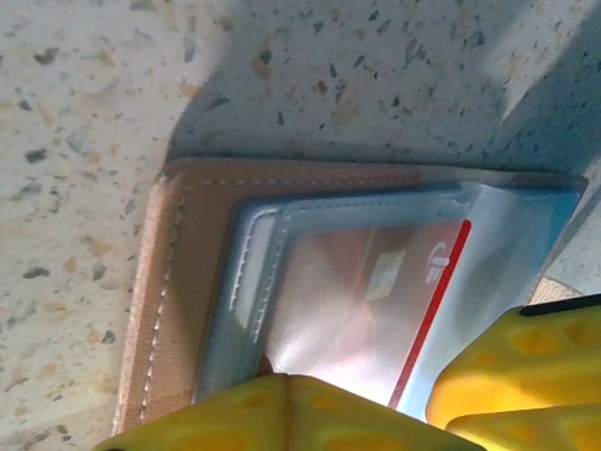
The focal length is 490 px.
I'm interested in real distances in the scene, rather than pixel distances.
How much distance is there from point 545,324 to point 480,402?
2.9cm

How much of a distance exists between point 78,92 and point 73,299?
0.094 ft

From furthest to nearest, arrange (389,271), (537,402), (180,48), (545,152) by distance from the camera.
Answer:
(545,152) → (537,402) → (389,271) → (180,48)

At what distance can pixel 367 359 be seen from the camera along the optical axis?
0.366 feet

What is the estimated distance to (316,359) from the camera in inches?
3.84

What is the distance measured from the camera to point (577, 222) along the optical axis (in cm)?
20.4

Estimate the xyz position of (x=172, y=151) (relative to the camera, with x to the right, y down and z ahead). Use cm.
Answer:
(-1.7, -1.0, 6.6)

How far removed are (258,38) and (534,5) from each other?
0.07 meters

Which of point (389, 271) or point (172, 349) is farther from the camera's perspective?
point (389, 271)

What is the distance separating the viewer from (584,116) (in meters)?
0.16

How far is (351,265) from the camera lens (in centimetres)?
9.1

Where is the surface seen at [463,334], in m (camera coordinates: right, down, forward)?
(0.048, 0.032, 0.146)

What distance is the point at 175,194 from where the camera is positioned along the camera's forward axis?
6.6 centimetres

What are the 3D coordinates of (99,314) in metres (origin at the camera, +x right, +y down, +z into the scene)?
(-0.029, 0.013, 0.070)

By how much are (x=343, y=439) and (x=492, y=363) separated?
6.8cm

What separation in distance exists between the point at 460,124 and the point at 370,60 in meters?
0.04

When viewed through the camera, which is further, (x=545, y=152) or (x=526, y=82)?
(x=545, y=152)

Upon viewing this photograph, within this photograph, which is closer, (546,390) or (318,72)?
(318,72)

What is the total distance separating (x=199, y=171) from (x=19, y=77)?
0.081ft

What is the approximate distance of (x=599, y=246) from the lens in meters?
0.25

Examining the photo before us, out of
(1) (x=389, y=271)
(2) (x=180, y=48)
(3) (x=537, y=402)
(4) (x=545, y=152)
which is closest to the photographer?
(2) (x=180, y=48)

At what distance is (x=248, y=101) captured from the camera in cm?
7.0

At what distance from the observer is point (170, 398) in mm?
81
